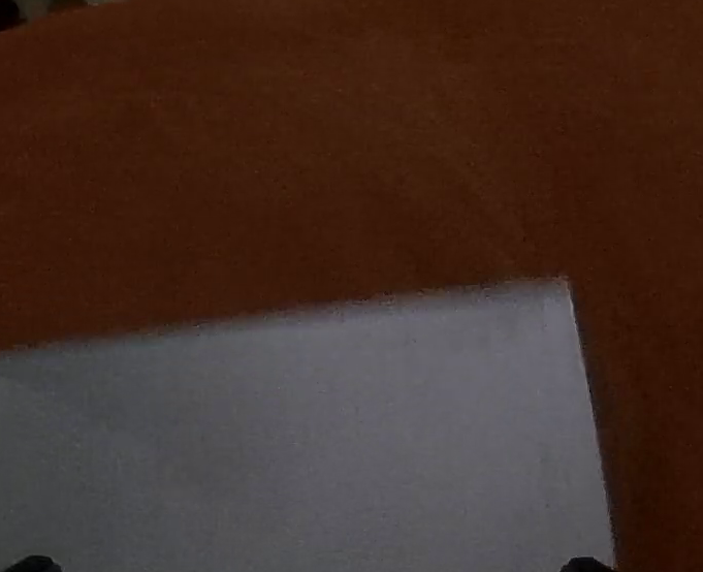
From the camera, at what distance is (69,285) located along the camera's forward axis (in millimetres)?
701

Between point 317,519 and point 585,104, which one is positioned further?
point 585,104

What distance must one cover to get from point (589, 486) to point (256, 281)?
15.12 inches

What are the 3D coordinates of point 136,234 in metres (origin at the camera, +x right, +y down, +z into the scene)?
(-0.206, -0.052, 0.722)

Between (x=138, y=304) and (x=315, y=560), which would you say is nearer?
(x=315, y=560)

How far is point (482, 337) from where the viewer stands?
391 millimetres

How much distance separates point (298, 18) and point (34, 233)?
403mm

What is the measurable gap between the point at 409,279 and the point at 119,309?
0.850 feet

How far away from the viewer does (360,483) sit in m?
0.35

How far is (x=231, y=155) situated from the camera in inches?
29.93

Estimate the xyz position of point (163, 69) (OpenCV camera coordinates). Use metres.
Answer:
(-0.225, -0.269, 0.898)

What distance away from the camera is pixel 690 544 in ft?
1.42

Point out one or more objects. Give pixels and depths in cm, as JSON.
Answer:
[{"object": "orange-red cloth", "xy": [417, 123], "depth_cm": 73.1}]

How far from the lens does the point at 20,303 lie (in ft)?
2.31

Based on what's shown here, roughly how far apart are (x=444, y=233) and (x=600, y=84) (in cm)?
24.6

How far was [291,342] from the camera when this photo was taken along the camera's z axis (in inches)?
16.34

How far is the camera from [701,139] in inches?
25.50

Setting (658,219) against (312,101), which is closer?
(658,219)
